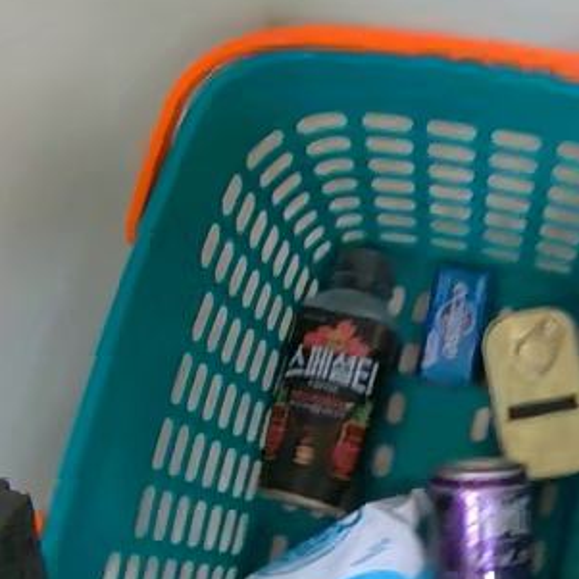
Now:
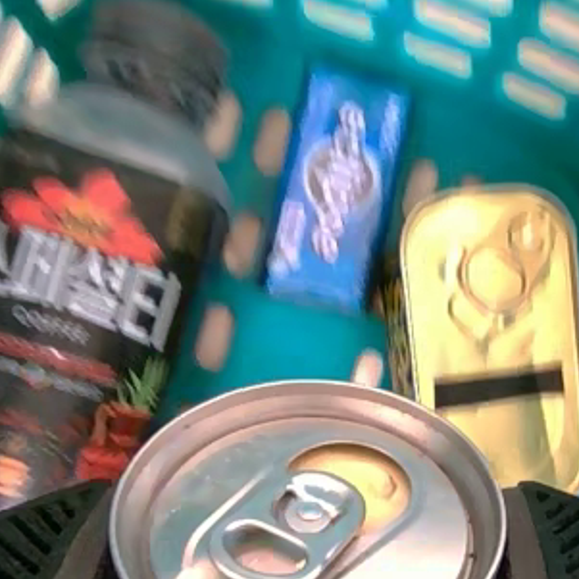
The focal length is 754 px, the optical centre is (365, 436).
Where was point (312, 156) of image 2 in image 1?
[441, 310]
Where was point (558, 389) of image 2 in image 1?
[575, 406]
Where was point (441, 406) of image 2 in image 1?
[512, 419]
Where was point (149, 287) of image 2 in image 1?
[365, 367]
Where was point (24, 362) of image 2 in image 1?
[311, 403]
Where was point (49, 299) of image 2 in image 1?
[322, 375]
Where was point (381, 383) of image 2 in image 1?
[489, 425]
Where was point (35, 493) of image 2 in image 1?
[315, 462]
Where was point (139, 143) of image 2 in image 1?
[358, 307]
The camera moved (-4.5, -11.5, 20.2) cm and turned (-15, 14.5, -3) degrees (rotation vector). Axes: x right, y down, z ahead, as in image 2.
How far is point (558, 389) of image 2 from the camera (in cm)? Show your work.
Same point in image 1: (575, 406)
Lens distortion: small
Corrected for the turn = (575, 406) rotated by (15, -14.5, 3) degrees = (389, 212)
Parallax in y = 212 - 389 = -177 px
Pixels from centre = 212 - 436 = -224 px
Depth = (focal length * move down - pixels from centre * move ahead) / parallax = (754 * (-11.5) - (-224) * 20.2) / (-177) = (-8671 - (-4524.8)) / (-177) = -4146.2 / (-177) = 23.4 cm
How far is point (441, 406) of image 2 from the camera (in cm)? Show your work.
Same point in image 1: (512, 419)
Lens distortion: small
Corrected for the turn = (512, 419) rotated by (15, -14.5, 3) degrees = (326, 220)
Parallax in y = 220 - 406 = -186 px
Pixels from centre = 220 - 436 = -216 px
Depth = (focal length * move down - pixels from centre * move ahead) / parallax = (754 * (-11.5) - (-216) * 20.2) / (-186) = (-8671 - (-4363.2)) / (-186) = -4307.8 / (-186) = 23.2 cm
